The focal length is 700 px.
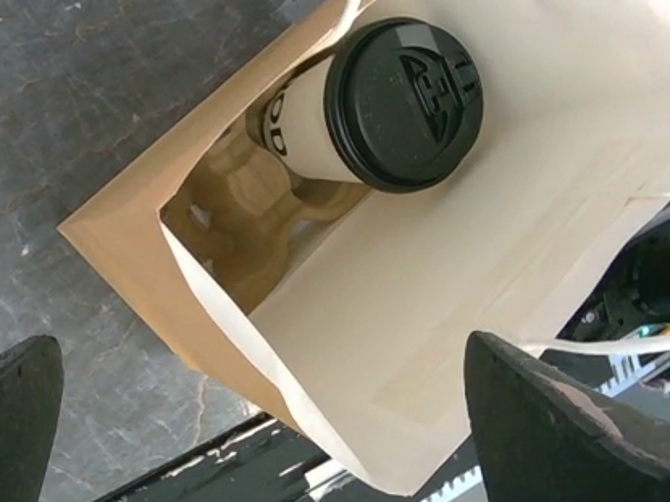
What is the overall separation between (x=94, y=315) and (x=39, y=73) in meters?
0.15

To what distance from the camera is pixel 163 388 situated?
17.40 inches

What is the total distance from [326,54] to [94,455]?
0.28m

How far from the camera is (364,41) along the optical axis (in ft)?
1.14

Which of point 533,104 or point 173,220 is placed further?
point 173,220

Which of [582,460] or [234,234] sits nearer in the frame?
[582,460]

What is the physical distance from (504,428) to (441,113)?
26.4 cm

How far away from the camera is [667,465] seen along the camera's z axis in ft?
0.27

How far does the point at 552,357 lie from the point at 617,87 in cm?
31.9

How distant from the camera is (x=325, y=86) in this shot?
1.140 feet

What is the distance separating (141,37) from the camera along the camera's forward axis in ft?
1.41

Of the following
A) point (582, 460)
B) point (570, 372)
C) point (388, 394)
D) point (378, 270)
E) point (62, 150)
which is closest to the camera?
point (582, 460)

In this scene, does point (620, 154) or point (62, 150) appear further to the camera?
point (62, 150)

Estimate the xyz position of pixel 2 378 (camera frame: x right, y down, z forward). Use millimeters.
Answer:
(-55, 21, 110)

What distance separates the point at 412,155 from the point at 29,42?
236 mm

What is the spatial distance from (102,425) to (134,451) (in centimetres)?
2.8

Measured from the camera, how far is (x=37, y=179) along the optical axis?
15.90 inches

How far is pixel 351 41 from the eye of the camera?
0.35 meters

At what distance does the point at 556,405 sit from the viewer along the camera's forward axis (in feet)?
0.34

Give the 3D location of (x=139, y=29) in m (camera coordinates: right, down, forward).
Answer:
(-0.123, -0.139, 0.430)

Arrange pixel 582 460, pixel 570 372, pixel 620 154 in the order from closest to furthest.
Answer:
pixel 582 460
pixel 620 154
pixel 570 372

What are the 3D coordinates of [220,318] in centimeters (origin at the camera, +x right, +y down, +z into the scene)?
(-3.3, 1.9, 19.7)

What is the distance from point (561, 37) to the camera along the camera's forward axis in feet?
1.05
